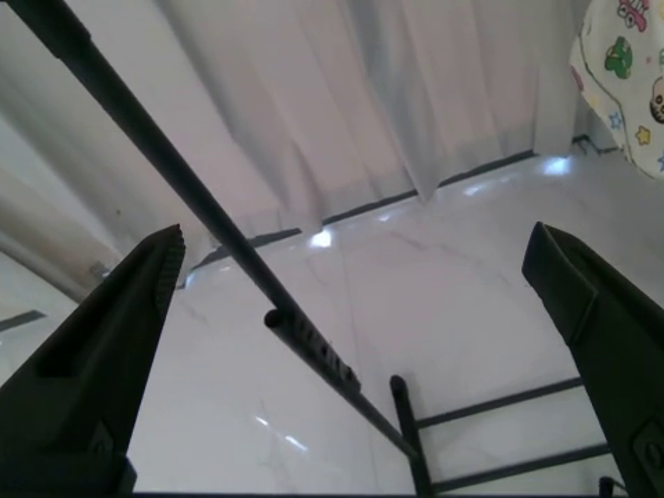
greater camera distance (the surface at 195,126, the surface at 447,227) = The surface at 447,227.
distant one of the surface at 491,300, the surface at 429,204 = The surface at 429,204.
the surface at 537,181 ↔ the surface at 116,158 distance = 4.1 feet.
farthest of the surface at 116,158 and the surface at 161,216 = The surface at 161,216.
